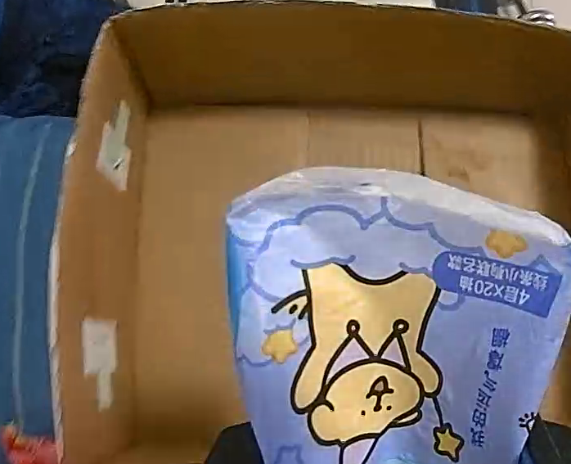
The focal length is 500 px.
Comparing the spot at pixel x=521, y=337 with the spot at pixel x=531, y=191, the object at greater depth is the spot at pixel x=531, y=191.
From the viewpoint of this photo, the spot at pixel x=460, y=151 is 32.6 centimetres away.
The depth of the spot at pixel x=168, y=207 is 33.0 centimetres.
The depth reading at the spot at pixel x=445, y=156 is 32.6 centimetres.
